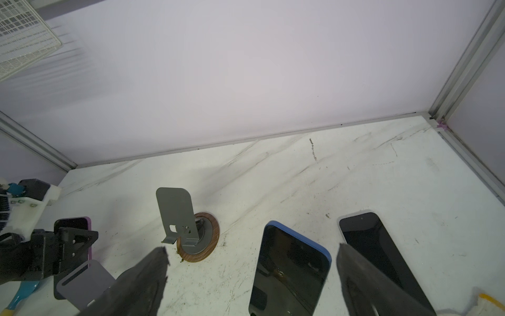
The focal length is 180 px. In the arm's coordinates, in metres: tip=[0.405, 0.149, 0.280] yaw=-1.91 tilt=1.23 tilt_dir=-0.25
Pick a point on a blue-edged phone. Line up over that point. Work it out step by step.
Blue-edged phone: pixel (293, 266)
Spot straight below the gripper: (282, 296)
Error right in the image: about 0.017 m
Error up in the image: about 0.020 m
Image right, in the arm's axes = (cos(yaw), sin(yaw)) = (cos(-1.91), sin(-1.91)) = (-0.333, -0.943)
Image up, in the arm's axes = (-sin(yaw), cos(yaw)) = (0.943, -0.333)
Move = error right * image right + error up * image up = 0.017 * (-0.333, -0.943) + 0.020 * (0.943, -0.333) = (0.013, -0.023) m
New position = tip + move = (0.405, 0.149) + (0.013, -0.023) = (0.418, 0.126) m
Length of the move = sqrt(0.013^2 + (-0.023)^2) = 0.026 m
Already lined up (within 0.02 m)? 0.026 >= 0.02, so no
